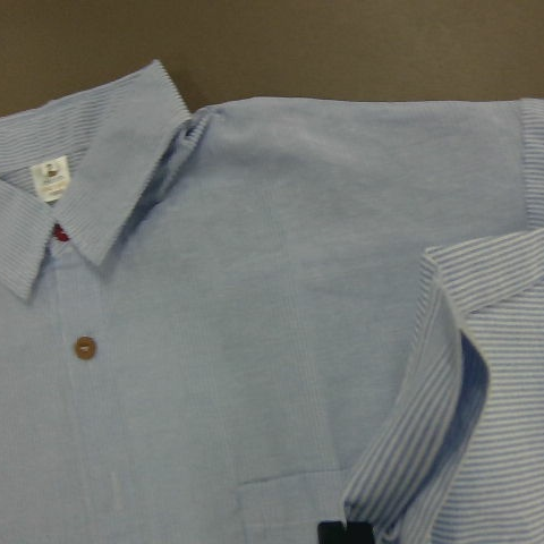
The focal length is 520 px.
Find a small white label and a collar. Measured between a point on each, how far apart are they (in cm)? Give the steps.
Small white label: pixel (52, 178), depth ≈ 31.8 cm
Collar: pixel (125, 121), depth ≈ 29.9 cm
Difference across the image ≈ 5.8 cm
Depth difference = 31.8 - 29.9 = 1.9 cm
Straight-line distance = √(difference across the image² + depth difference²) = √(5.8² + 1.9²) = 6.1 cm
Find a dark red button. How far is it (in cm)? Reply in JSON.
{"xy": [62, 237], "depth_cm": 30.9}
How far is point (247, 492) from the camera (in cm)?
26.9
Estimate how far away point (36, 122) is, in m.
0.322
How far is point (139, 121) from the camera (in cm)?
29.6
